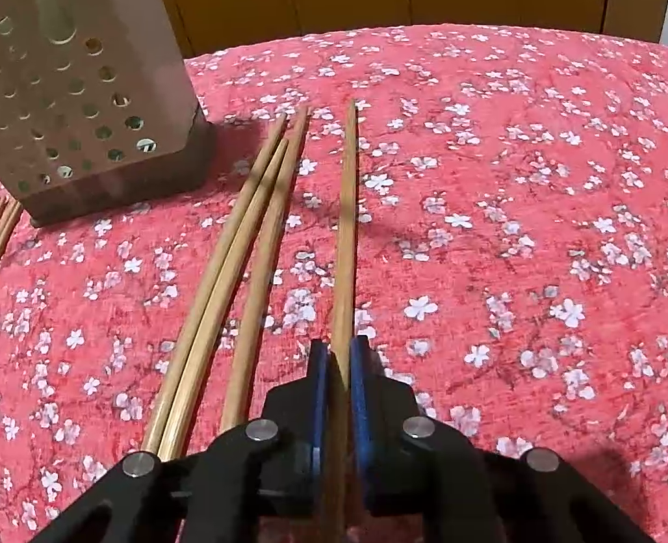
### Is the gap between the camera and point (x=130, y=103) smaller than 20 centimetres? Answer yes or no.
Yes.

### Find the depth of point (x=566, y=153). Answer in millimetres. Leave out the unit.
172

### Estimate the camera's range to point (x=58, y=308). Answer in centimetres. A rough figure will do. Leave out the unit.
16

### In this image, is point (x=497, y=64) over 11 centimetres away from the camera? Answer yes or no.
Yes.

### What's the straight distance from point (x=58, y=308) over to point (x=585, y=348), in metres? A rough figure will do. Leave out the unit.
0.22

